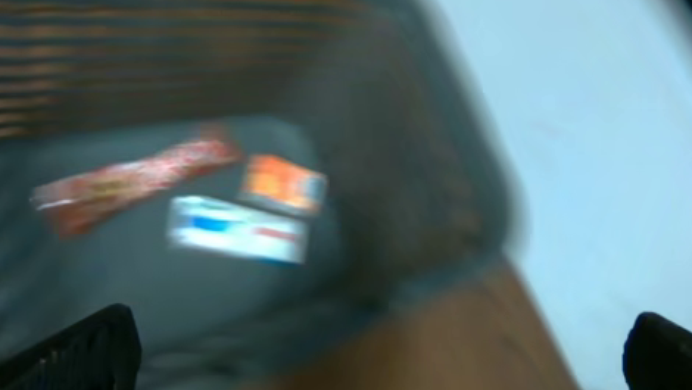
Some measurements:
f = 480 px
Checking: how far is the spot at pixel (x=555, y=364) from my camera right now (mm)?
Maybe 740 mm.
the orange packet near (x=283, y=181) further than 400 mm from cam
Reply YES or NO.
YES
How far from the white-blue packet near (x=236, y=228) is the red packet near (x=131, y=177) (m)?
0.117 m
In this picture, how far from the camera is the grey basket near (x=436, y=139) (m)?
Roughly 0.450 m.
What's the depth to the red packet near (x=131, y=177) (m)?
It's roughly 0.507 m from the lens.
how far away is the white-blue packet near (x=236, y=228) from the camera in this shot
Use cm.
Looks like 54.1 cm.
